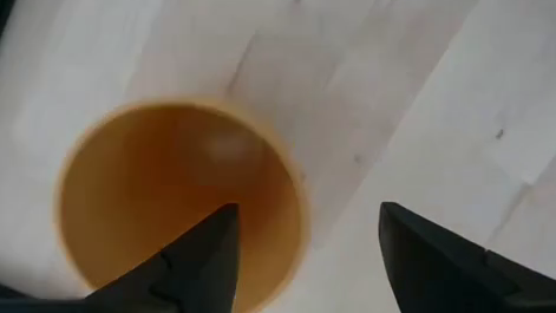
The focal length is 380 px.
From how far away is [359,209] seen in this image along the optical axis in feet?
0.748

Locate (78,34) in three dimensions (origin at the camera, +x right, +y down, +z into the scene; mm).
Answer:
(-104, -64, 198)

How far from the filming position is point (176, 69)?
204mm

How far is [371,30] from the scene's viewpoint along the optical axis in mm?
202

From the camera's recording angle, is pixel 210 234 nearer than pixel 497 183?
Yes

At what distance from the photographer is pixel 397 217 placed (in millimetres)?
93

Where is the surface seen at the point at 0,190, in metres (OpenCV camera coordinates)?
(-0.159, 0.020, 0.217)

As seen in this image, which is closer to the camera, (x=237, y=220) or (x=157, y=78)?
(x=237, y=220)

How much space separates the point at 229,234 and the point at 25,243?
199mm

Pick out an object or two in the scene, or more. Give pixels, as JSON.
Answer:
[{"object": "orange cup", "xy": [180, 206]}]

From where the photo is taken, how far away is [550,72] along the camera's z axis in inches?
8.29

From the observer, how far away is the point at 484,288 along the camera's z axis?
0.201 feet

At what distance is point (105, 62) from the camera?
0.663 ft

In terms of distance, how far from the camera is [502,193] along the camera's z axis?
22.8cm

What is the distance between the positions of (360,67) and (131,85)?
4.89 inches

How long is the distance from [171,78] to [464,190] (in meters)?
0.181

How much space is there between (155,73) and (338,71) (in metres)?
0.098

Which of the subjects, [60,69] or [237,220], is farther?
[60,69]
